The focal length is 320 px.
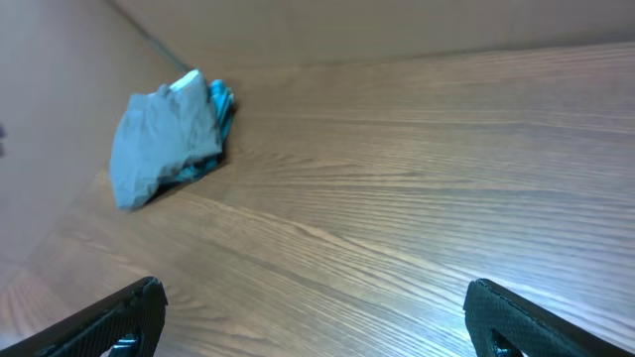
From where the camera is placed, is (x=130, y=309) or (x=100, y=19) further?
(x=100, y=19)

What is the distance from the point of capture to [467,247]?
38.0 cm

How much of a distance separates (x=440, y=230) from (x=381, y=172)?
0.128 m

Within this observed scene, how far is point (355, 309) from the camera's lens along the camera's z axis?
0.394 m

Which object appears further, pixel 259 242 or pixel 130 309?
pixel 259 242

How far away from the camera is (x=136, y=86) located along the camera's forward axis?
0.933 meters

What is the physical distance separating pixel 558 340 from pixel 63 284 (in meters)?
0.852

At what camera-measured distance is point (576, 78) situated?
0.442m

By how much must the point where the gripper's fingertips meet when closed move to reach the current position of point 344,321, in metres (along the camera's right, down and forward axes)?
(0.037, 0.141, 0.296)

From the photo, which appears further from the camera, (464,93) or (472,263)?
(464,93)

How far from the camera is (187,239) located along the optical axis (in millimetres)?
585

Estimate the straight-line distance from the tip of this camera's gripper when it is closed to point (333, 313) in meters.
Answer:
0.337

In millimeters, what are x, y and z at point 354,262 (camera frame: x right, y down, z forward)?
(53, 114, 429)

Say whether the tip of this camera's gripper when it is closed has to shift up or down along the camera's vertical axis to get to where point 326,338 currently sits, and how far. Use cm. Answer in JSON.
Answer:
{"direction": "down", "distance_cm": 16.1}

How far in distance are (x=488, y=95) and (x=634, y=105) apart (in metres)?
0.163

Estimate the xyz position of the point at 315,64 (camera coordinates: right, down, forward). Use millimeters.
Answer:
(1, -253, 726)

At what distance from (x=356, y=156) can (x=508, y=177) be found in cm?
21.8

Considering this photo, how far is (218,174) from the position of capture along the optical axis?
0.652m

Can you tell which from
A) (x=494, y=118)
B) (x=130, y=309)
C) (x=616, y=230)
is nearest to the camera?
(x=130, y=309)

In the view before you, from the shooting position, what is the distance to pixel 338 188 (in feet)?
1.663

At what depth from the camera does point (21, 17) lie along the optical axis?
71.2cm

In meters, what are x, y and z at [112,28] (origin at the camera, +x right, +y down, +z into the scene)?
(-0.539, -0.398, 0.851)

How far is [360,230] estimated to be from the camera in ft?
1.480

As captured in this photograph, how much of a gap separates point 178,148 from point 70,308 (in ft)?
1.216

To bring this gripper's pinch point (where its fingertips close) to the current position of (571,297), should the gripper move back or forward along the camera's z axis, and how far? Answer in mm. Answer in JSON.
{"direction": "forward", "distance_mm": 220}

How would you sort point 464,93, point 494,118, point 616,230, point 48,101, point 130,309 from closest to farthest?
point 130,309 → point 616,230 → point 494,118 → point 464,93 → point 48,101

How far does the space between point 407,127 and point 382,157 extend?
2.60 inches
